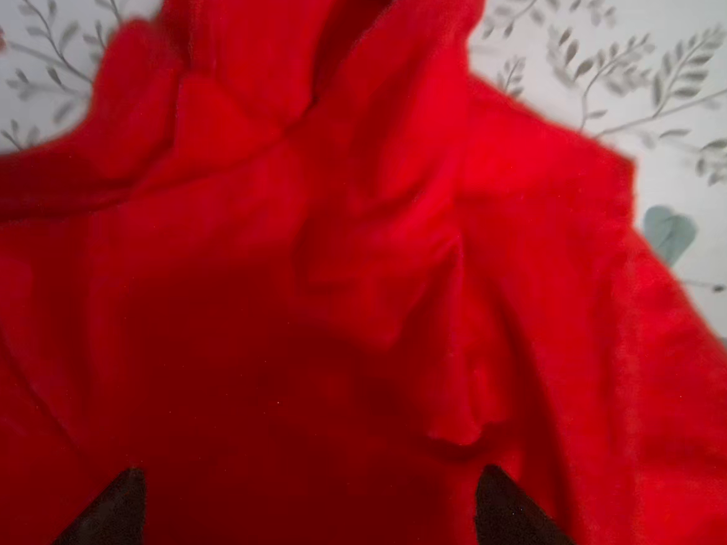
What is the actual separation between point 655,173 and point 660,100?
0.031 metres

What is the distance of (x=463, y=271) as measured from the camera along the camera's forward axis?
0.459 ft

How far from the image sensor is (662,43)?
186 millimetres

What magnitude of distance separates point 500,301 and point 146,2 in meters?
0.177

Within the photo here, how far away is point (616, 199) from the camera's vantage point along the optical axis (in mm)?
153

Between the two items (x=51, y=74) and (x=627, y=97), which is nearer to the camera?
(x=51, y=74)

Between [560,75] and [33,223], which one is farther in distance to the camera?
[560,75]

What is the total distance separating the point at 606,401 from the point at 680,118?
0.115 metres

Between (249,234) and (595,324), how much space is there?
0.112m

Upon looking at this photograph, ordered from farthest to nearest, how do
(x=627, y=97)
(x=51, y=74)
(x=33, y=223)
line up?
1. (x=627, y=97)
2. (x=51, y=74)
3. (x=33, y=223)

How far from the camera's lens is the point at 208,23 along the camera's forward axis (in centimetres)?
12.8

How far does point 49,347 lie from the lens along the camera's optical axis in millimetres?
117

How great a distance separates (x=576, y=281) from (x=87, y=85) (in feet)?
0.622

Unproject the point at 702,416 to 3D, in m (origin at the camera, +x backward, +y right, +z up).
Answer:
(-0.145, 0.102, -0.041)

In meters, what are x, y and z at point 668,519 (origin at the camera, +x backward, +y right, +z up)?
(-0.136, 0.086, -0.066)

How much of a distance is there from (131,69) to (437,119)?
109 mm

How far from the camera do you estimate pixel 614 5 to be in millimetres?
188

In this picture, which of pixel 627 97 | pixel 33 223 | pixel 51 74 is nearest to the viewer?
pixel 33 223

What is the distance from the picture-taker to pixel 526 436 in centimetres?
13.3

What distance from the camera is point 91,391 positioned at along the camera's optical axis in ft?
0.387

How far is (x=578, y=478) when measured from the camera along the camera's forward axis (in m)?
0.128

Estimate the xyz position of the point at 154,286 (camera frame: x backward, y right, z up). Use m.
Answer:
(-0.128, -0.068, -0.004)

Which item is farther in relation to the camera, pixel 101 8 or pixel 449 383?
pixel 101 8
